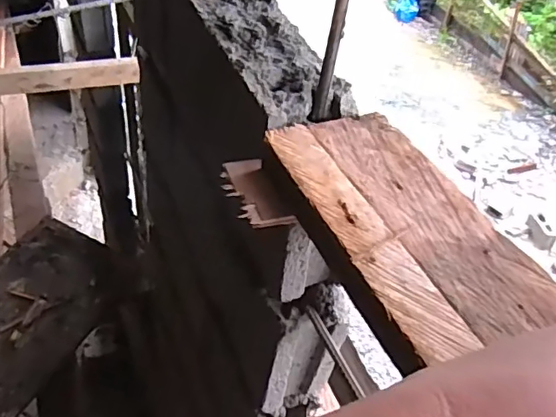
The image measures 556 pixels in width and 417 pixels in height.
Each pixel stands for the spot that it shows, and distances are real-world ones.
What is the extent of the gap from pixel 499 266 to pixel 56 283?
57.34 inches

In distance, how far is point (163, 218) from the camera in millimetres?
1055

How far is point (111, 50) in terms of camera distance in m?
1.656

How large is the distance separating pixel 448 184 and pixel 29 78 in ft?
3.188

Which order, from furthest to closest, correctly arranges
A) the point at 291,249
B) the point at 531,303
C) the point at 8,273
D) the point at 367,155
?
the point at 8,273 > the point at 291,249 > the point at 367,155 > the point at 531,303

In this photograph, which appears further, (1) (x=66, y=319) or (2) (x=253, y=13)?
(1) (x=66, y=319)

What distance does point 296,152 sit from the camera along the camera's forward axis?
1.415ft

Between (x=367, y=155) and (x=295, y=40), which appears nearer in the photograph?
(x=367, y=155)

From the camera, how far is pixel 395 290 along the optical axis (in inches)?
13.41

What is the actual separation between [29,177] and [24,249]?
14.45 inches

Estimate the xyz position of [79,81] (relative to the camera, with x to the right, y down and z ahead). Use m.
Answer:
(-0.443, -0.284, 1.171)

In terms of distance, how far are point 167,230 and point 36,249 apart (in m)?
0.760

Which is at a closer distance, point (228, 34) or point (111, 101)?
point (228, 34)

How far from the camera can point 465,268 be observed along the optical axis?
0.358 m

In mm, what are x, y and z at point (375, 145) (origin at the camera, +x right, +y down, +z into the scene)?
(81, -52, 449)

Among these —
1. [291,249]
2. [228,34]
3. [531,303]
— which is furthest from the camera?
[228,34]

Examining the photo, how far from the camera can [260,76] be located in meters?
0.497

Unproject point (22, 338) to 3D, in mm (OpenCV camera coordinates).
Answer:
(-679, 347, 1401)

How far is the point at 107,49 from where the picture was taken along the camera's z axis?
5.399ft

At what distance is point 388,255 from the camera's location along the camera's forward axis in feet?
1.182

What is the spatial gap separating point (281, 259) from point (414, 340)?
0.199 m

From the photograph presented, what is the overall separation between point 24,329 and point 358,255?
1296mm

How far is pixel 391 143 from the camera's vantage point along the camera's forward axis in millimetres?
453
